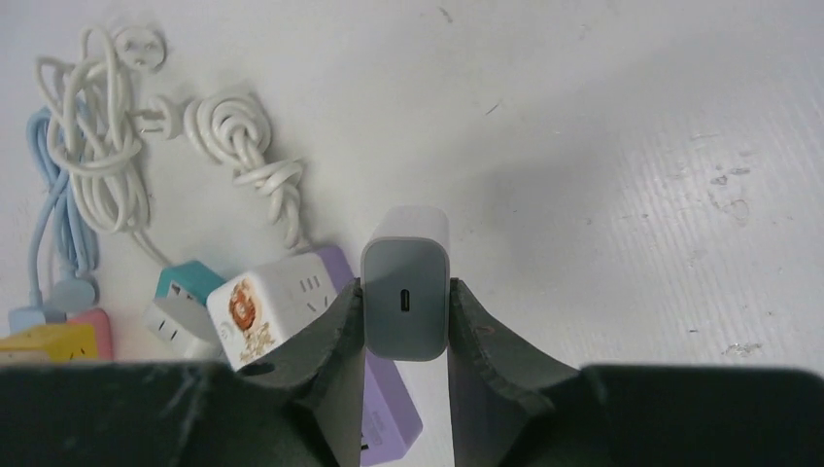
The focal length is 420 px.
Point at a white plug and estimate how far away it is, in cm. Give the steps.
Position in the image: (176, 316)
Opposite edges: (154, 299), (219, 356)
Size in the image = sqrt((219 - 154)**2 + (356 - 299)**2) = 86 px
Physical size ~ 6.3 cm
Distance = focal length * physical size / size in the image = 420 * 6.3 / 86 = 30.8 cm
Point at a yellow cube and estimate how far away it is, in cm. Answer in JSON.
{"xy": [50, 342], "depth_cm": 37.2}
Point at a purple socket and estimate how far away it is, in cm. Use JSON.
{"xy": [390, 422], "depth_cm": 28.6}
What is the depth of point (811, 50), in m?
0.202
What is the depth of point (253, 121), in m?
0.314
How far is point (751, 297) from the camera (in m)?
0.222
